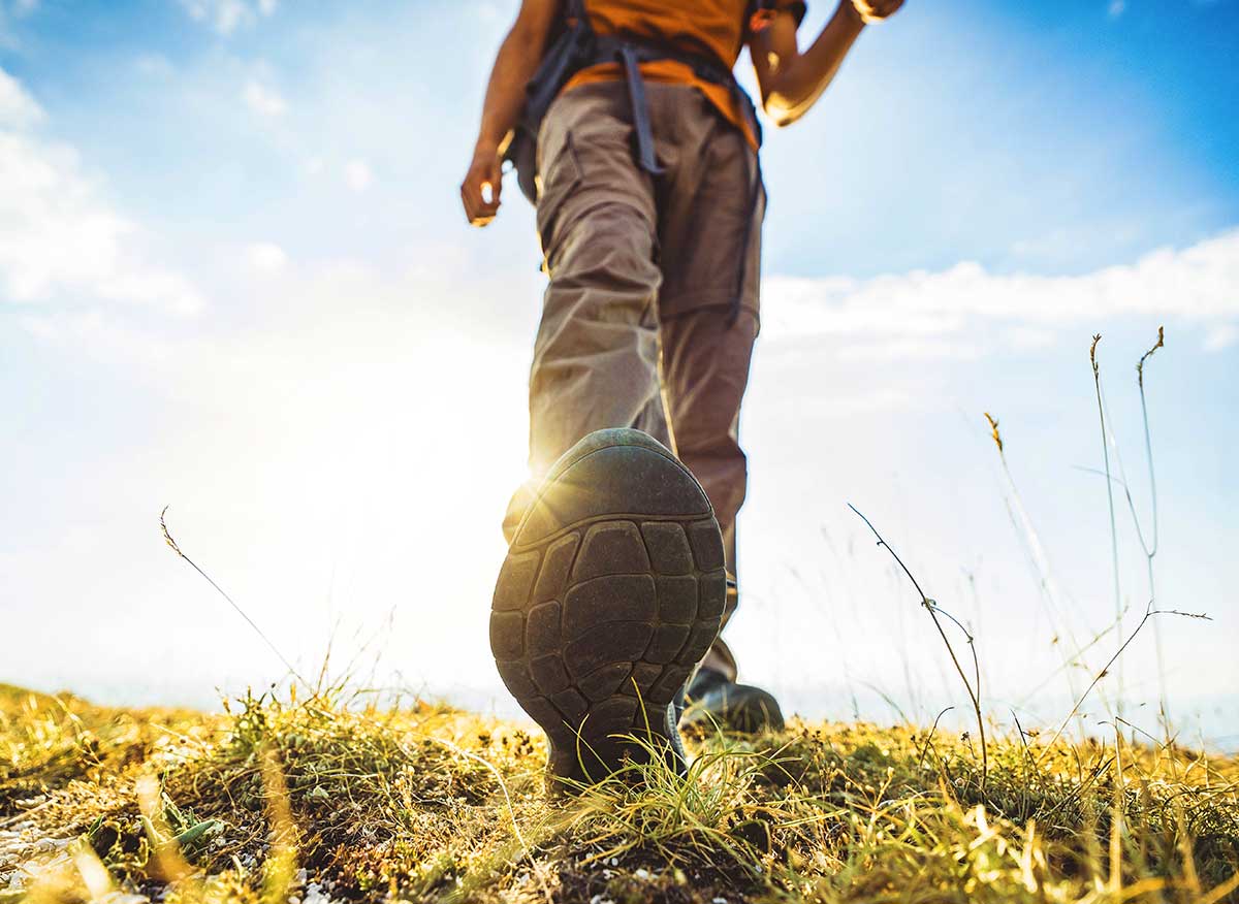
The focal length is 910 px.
Work out how far the hanging webbing strap is from the camera's viewpoint.
(a) 7.2 feet
(b) 4.6 feet
(b)
